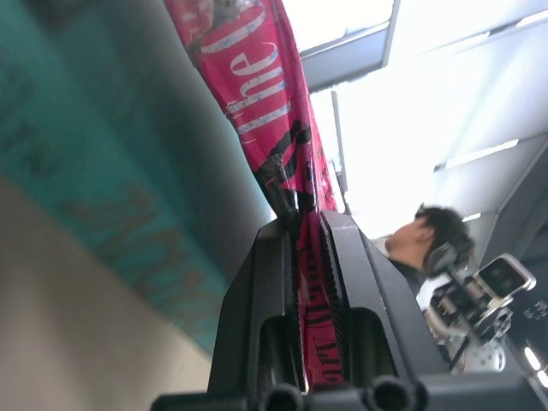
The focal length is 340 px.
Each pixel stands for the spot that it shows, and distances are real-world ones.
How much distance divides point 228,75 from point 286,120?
1.7cm

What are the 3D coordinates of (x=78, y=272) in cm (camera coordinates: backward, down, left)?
(-10.6, 2.1, 6.2)

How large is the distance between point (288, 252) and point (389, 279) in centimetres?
2.3

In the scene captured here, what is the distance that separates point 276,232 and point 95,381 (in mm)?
81

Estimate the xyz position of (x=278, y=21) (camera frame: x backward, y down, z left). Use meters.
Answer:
(-0.077, -0.043, -0.001)

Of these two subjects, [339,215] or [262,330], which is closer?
[262,330]

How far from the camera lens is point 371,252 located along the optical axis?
0.08m

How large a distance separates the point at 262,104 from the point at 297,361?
2.25 inches

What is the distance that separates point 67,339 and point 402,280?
0.10 m

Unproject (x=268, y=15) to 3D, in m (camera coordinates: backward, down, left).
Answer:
(-0.076, -0.043, 0.001)

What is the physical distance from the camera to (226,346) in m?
0.06

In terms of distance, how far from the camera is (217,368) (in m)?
0.06

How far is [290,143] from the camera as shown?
83 mm

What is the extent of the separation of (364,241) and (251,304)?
0.099ft

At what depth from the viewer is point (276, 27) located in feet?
0.25

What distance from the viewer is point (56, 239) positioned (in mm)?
100

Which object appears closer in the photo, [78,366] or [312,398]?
[312,398]

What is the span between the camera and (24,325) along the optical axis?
0.287ft

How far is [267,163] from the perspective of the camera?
0.271 ft

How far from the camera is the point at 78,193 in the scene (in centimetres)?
9.8
